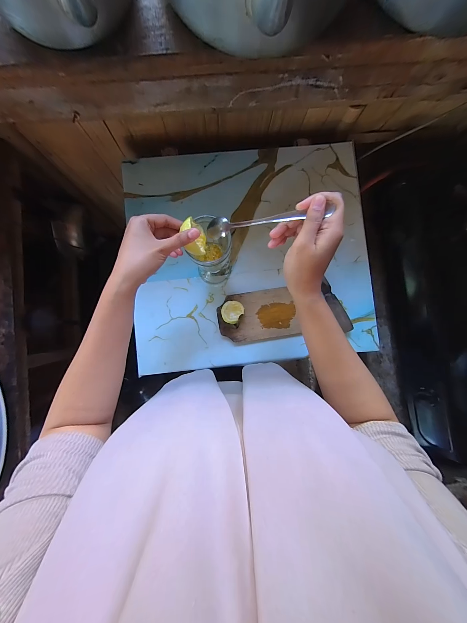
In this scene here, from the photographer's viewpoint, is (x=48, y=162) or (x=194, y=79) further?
(x=48, y=162)

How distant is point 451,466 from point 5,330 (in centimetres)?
114.0

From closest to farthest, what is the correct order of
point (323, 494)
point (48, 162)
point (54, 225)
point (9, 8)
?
1. point (323, 494)
2. point (9, 8)
3. point (48, 162)
4. point (54, 225)

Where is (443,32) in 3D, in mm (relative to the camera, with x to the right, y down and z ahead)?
(279, -371, 317)

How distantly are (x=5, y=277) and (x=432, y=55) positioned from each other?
96.1 cm

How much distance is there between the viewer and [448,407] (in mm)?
584

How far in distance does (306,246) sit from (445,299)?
55.1 cm

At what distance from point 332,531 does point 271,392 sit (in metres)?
0.164

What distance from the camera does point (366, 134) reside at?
682 millimetres

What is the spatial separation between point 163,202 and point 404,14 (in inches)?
19.05

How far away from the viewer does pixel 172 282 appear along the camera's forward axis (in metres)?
0.559

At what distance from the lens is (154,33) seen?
12.25 inches

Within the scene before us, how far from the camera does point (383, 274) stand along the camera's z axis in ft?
2.176

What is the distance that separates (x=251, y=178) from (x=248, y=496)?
24.58 inches

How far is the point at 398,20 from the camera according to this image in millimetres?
319

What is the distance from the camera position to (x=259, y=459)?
19.4cm

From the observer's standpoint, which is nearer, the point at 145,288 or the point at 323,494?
the point at 323,494

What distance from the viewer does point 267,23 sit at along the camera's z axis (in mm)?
234

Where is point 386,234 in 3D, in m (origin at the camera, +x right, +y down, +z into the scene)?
(0.413, -0.207, 0.641)

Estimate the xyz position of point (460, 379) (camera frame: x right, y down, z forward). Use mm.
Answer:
(561, 169, 588)

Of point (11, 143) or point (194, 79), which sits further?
point (11, 143)

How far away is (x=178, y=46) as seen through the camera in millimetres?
311

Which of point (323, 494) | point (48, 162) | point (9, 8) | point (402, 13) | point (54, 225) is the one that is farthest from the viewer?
point (54, 225)
